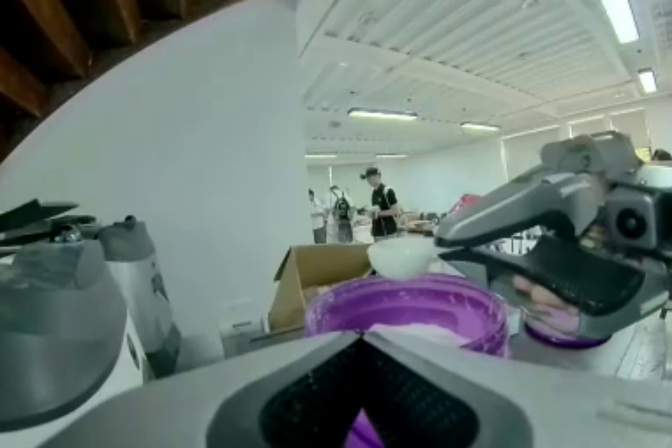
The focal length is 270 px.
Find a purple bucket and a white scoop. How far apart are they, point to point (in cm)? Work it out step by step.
Purple bucket: pixel (448, 302), depth ≈ 25.7 cm
White scoop: pixel (397, 258), depth ≈ 17.0 cm
Difference in the image plane ≈ 9.7 cm
Depth difference = 25.7 − 17.0 = 8.7 cm
Total distance = √(difference in the image plane² + depth difference²) = √(9.7² + 8.7²) = 13.0 cm
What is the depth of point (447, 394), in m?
0.057
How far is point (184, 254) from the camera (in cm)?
111.3
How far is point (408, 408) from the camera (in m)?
0.071
